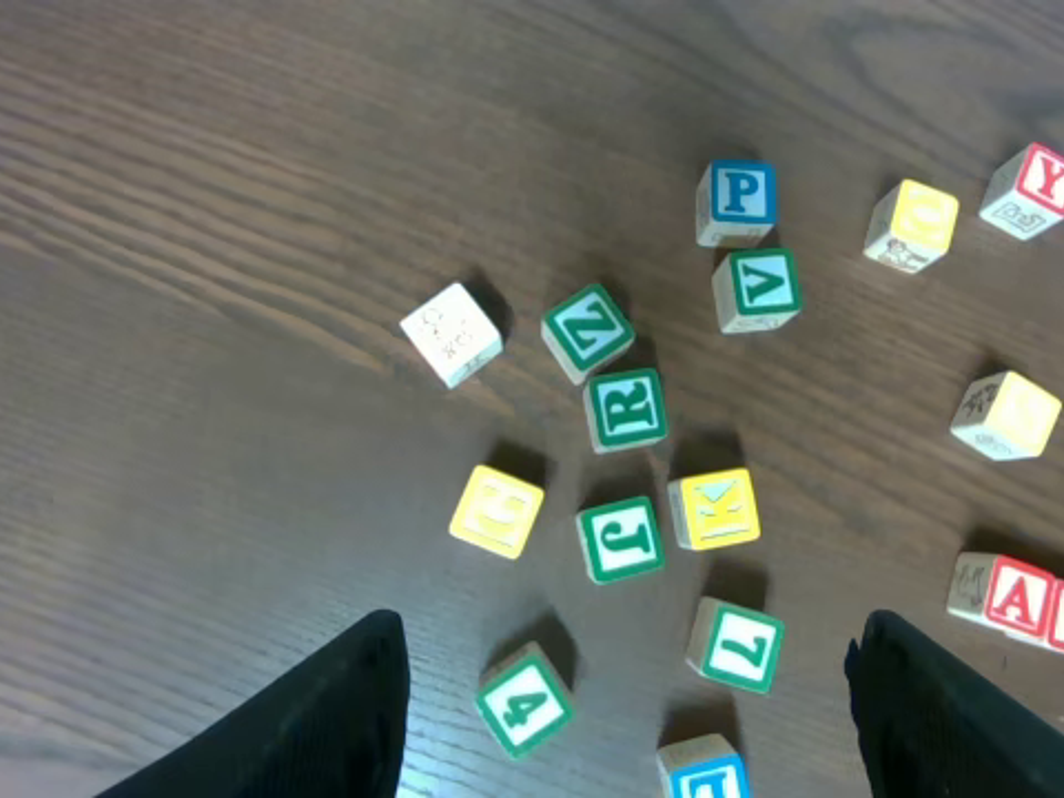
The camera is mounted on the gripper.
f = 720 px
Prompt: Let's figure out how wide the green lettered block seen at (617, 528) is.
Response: I'd say 3.1 centimetres.

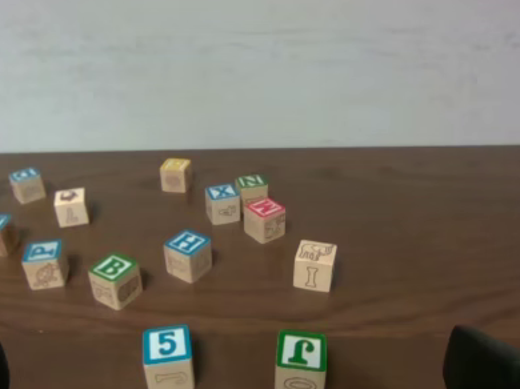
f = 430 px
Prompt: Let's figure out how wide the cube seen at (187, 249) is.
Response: I'd say 4.0 centimetres.

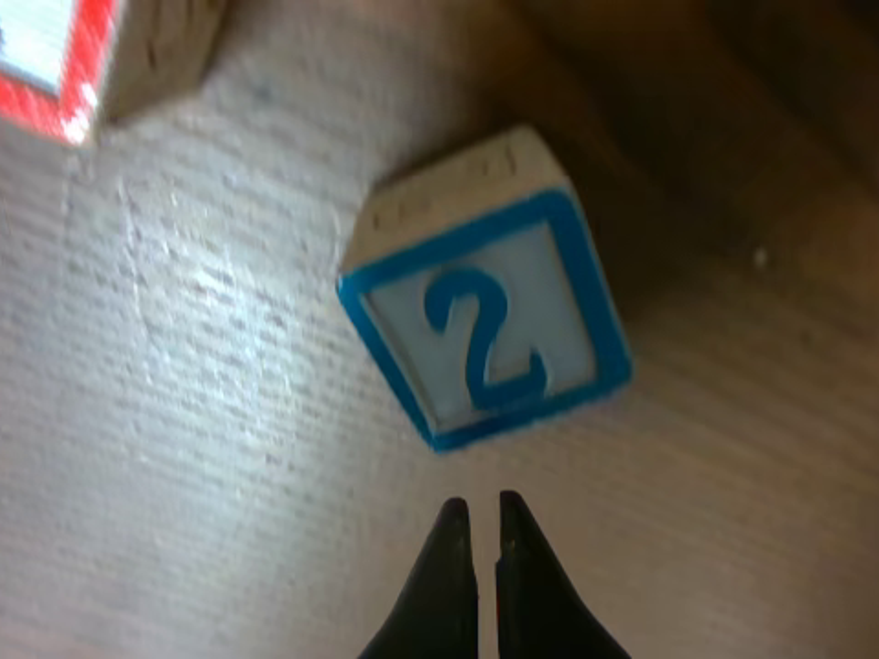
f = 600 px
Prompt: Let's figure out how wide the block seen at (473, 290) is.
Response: I'd say 2.9 centimetres.

